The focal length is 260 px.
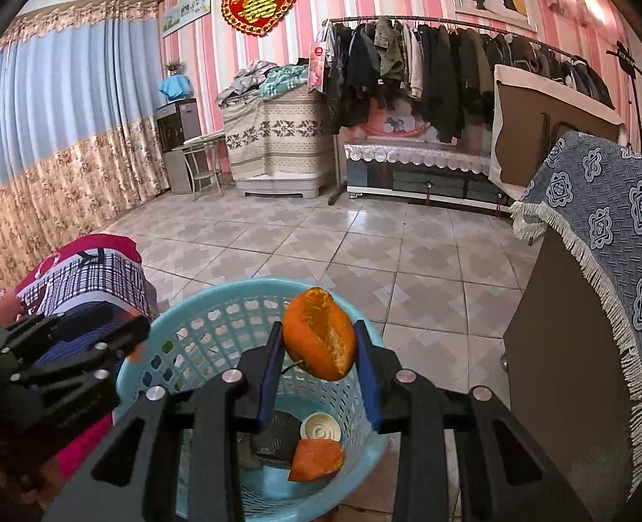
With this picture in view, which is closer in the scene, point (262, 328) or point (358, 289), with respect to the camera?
point (262, 328)

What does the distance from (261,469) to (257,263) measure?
101.6 cm

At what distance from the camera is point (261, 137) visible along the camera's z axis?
5.598ft

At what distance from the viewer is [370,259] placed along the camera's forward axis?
3.925 ft

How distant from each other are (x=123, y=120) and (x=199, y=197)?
1.290 meters

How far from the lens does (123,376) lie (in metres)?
0.172

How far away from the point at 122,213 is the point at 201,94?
4.980 ft

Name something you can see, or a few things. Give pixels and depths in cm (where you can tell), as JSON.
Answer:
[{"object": "white lid", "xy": [321, 428], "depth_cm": 33.2}, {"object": "light blue mesh basket", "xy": [169, 320]}, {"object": "dark block", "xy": [275, 443], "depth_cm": 28.9}]

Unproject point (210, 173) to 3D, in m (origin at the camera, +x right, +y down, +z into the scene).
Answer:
(-1.126, -0.892, 2.369)

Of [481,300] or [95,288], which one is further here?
[481,300]

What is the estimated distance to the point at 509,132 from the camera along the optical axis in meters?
0.993

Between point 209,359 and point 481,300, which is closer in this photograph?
point 209,359

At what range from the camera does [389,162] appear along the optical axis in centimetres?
163.2

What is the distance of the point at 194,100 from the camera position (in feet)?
7.001

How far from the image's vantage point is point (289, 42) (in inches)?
63.50

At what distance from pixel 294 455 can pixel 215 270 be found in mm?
1058

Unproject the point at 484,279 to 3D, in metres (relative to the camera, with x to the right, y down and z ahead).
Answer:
(0.736, 0.084, 0.999)

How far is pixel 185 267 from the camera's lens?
1251 mm
